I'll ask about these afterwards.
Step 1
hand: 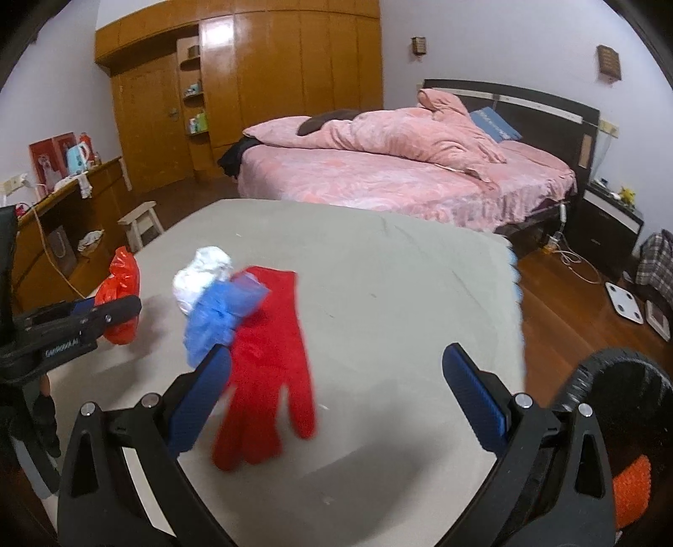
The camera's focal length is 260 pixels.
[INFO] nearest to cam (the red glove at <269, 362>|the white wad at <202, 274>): red glove
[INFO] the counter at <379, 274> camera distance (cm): 28.4
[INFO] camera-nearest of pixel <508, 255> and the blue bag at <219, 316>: blue bag at <219, 316>
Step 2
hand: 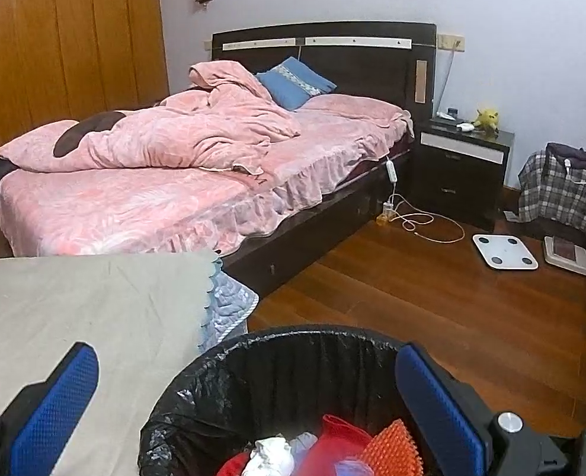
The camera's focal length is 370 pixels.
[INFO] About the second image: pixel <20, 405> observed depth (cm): 6.8
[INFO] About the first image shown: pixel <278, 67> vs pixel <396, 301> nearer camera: pixel <396, 301>
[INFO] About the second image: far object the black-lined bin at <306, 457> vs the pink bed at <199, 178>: pink bed
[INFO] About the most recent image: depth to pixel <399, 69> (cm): 196.7
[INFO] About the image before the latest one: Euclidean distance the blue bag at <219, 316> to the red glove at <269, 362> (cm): 5.4
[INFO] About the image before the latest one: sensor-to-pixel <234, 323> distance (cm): 18.8
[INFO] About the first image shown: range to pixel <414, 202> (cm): 64.5
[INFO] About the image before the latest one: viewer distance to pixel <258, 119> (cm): 248.5
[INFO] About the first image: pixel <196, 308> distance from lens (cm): 20.0
